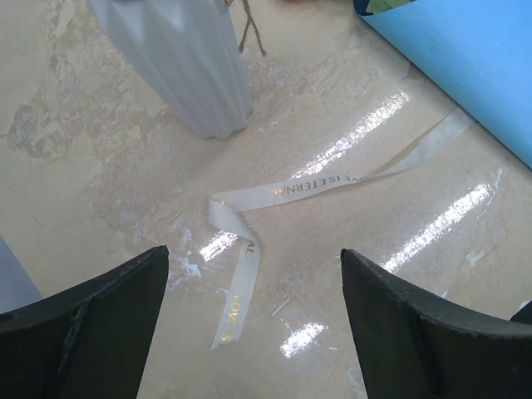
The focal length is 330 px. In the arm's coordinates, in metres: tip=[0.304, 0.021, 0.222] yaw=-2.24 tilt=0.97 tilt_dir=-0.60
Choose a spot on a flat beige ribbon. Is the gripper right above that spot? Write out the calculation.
Flat beige ribbon: pixel (316, 185)
Spot straight below the gripper: (280, 247)
Error right in the image ~ 0.039 m
Error up in the image ~ 0.068 m
Image right, in the arm's axes = (cos(yaw), sin(yaw)) = (cos(-2.24), sin(-2.24)) = (-0.620, -0.784)
Image up, in the arm's axes = (-sin(yaw), cos(yaw)) = (0.784, -0.620)
Move = error right * image right + error up * image up = 0.039 * (-0.620, -0.784) + 0.068 * (0.784, -0.620) = (0.029, -0.073) m
Target = tip + move = (0.304, 0.021) + (0.029, -0.073) = (0.333, -0.052) m
Length of the move = sqrt(0.029**2 + (-0.073)**2) = 0.079 m
Lined up (within 0.02 m)? 0.079 >= 0.02, so no
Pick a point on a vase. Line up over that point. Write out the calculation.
Vase: pixel (179, 58)
Spot straight below the gripper: (280, 247)
Error right in the image ~ -0.054 m
Error up in the image ~ 0.122 m
Image right, in the arm's axes = (cos(yaw), sin(yaw)) = (cos(-2.24), sin(-2.24)) = (-0.620, -0.784)
Image up, in the arm's axes = (-sin(yaw), cos(yaw)) = (0.784, -0.620)
Move = error right * image right + error up * image up = -0.054 * (-0.620, -0.784) + 0.122 * (0.784, -0.620) = (0.129, -0.033) m
Target = tip + move = (0.304, 0.021) + (0.129, -0.033) = (0.433, -0.012) m
Length of the move = sqrt(0.129**2 + (-0.033)**2) = 0.133 m
Lined up to begin with (within 0.02 m)? 0.133 >= 0.02, so no
